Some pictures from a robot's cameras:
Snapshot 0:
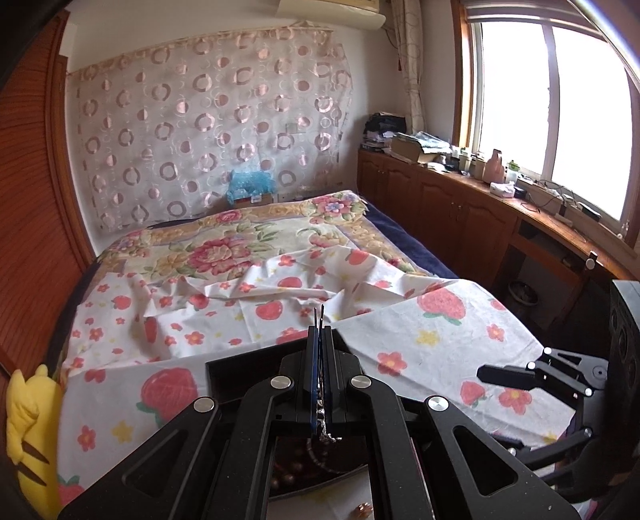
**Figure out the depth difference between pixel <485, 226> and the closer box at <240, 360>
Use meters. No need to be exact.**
0.90 m

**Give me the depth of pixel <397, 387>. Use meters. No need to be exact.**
0.23 m

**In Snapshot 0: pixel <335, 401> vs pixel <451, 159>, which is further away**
pixel <451, 159>

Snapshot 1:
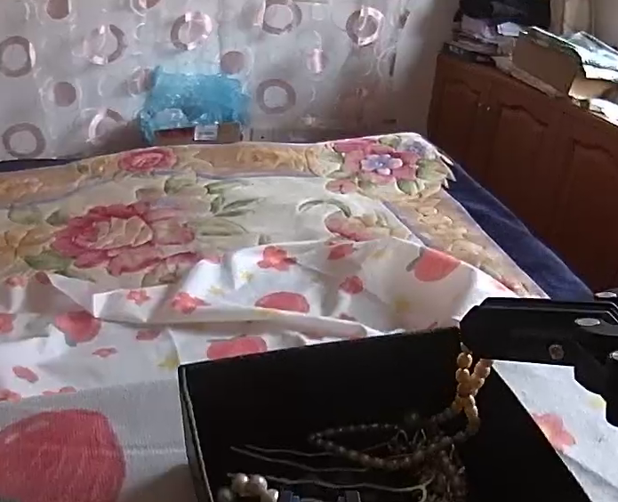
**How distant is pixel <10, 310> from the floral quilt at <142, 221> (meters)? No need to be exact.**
0.35 m

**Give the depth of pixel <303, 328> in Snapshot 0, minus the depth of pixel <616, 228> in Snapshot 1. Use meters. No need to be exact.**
-0.77 m

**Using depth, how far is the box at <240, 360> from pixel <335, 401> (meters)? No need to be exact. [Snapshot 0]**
0.15 m

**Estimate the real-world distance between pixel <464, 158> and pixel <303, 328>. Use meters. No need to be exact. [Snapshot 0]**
1.61 m

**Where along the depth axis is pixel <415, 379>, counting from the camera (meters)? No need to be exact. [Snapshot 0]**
0.24 m

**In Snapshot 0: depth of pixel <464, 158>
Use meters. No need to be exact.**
1.38 m

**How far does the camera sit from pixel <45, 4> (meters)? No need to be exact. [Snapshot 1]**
1.58 m

